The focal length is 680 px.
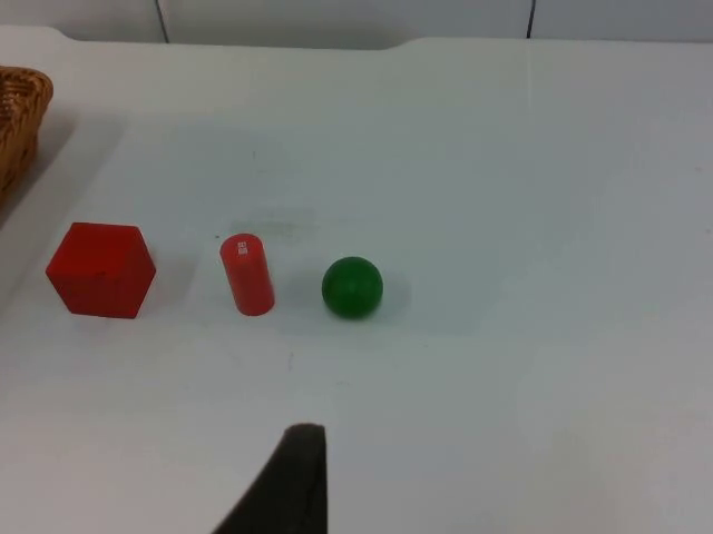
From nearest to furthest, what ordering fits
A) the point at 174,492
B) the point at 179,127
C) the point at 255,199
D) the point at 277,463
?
the point at 277,463, the point at 174,492, the point at 255,199, the point at 179,127

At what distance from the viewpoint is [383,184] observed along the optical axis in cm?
57.9

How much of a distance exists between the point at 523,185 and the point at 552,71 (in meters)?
0.177

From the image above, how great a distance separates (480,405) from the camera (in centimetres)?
43.6

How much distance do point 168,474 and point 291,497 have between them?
35.2 cm

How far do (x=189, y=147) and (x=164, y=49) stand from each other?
176mm

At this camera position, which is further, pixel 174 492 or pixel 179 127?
pixel 179 127

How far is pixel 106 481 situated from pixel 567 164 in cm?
43.7

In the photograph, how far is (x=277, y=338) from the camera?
0.476 m

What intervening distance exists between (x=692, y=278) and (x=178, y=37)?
58.1 cm

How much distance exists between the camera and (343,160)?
1.971 ft

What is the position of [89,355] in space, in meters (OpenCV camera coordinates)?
(-0.183, 0.048, 0.472)

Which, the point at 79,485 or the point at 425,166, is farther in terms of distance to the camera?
the point at 425,166

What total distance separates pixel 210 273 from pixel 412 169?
19.8cm

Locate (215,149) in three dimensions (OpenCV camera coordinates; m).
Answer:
(-0.127, -0.124, 0.617)

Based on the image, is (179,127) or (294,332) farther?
(179,127)

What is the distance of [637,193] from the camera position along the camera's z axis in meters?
0.560

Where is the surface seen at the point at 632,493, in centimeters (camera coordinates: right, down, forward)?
(15.9, 12.0, 39.5)

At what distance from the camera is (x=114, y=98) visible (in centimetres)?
67.2

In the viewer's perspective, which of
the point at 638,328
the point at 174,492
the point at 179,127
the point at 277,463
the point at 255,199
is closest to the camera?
the point at 277,463

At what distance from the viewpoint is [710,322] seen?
18.60 inches

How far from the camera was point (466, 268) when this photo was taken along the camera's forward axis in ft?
1.684

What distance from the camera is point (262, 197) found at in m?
0.573
